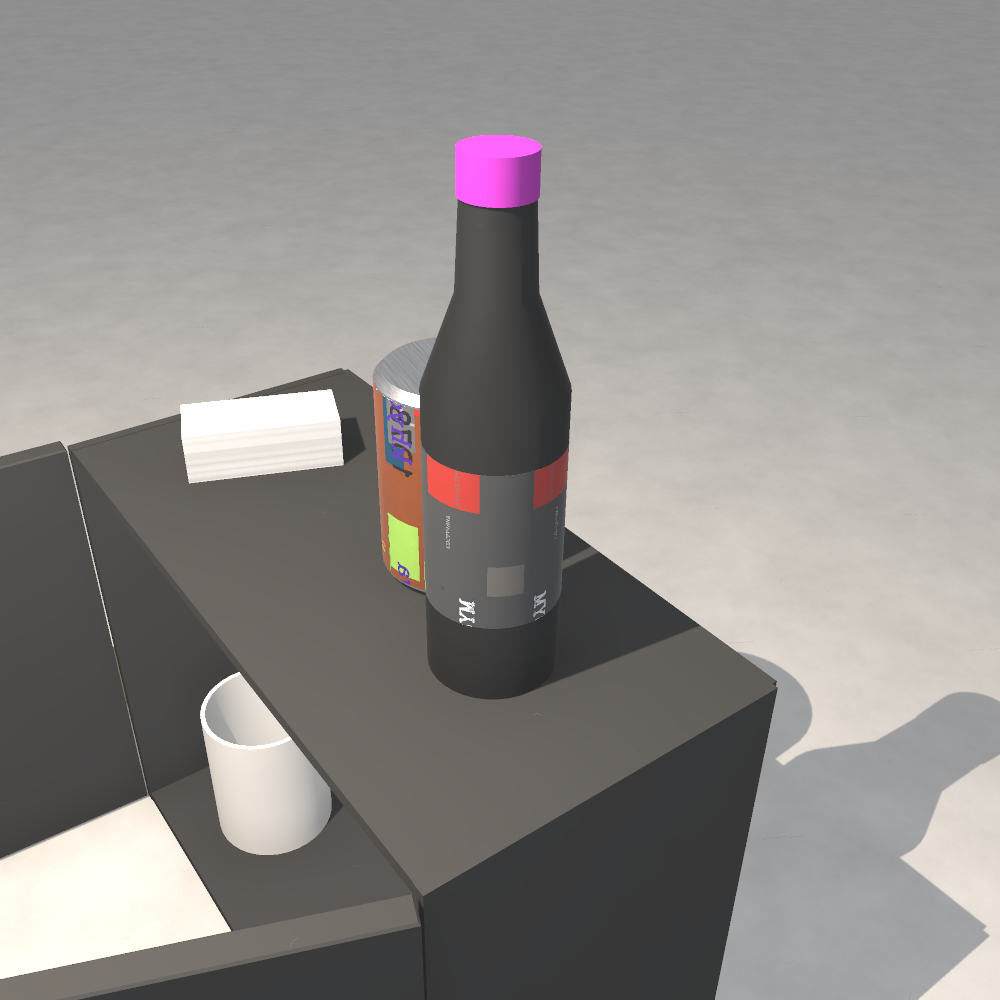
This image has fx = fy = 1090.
(1) How much is the distance from the block at (261,435) to the mug at (261,778)?
A: 24.7 centimeters
B: 14.0 centimeters
Solution: A
(2) Need to know how much deeper the mug at (261,778) is than the block at (261,435).
A: 10.6 centimeters
B: 5.5 centimeters
C: 2.9 centimeters
Solution: A
(3) Camera distance of the bottle at (494,439)?
A: 87.3 centimeters
B: 27.8 centimeters
C: 59.6 centimeters
D: 40.7 centimeters
Solution: D
(4) Estimate how far the bottle at (494,439) lies from the point at (931,31) in the physical scene.
A: 232.7 centimeters
B: 386.0 centimeters
Solution: B
(5) Could you estimate how far the point at (249,870) is from the camera?
A: 119.4 centimeters
B: 75.6 centimeters
Solution: B
